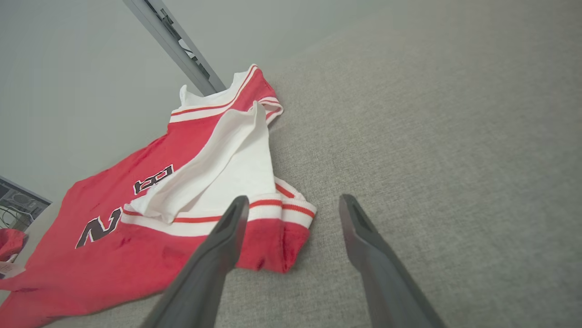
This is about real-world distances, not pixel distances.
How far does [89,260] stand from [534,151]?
0.348 meters

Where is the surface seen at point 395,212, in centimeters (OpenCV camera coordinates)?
(5.6, 1.6, 11.9)

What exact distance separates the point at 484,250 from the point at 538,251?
0.019 metres

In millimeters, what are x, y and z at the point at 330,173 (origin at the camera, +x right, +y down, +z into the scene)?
(26, -6, 153)

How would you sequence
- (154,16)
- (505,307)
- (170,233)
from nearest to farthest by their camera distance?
(505,307)
(170,233)
(154,16)

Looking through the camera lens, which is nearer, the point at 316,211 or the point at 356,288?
the point at 356,288

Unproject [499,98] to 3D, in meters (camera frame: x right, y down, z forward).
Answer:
(0.127, -0.051, 0.132)

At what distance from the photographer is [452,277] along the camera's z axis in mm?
93

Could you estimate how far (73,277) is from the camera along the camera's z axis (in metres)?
0.205

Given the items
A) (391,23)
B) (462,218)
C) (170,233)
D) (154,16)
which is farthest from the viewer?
(154,16)

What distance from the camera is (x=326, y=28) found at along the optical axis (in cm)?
54.7

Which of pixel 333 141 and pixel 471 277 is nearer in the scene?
pixel 471 277

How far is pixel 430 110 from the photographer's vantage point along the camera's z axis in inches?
5.87

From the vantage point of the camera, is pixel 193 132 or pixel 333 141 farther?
pixel 193 132

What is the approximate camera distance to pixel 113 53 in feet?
1.835

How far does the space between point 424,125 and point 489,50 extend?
8.8cm

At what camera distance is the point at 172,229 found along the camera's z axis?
0.167 metres

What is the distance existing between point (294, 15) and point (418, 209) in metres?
0.583

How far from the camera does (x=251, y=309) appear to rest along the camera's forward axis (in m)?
0.124

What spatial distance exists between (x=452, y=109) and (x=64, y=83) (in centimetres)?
89.9

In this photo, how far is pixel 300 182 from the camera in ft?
0.528

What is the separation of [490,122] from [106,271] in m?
0.305

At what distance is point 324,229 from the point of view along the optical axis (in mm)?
131
